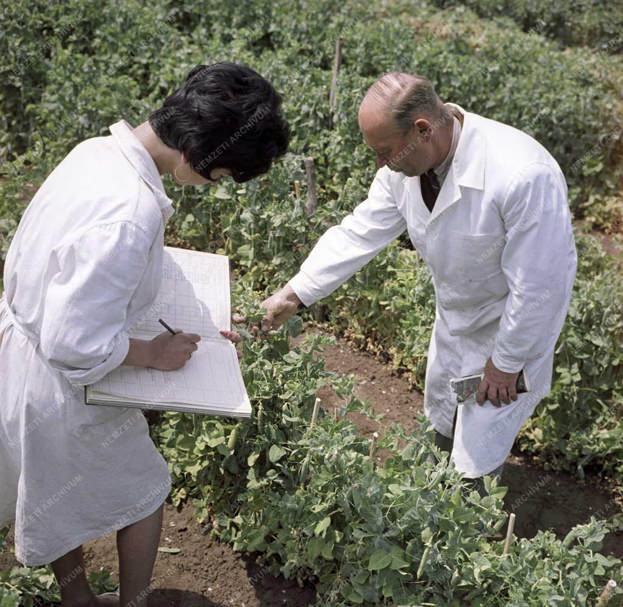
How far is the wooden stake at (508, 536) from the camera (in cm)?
243.6
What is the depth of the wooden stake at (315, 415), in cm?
278.1
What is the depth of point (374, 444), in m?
2.73
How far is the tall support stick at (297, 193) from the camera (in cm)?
444.1
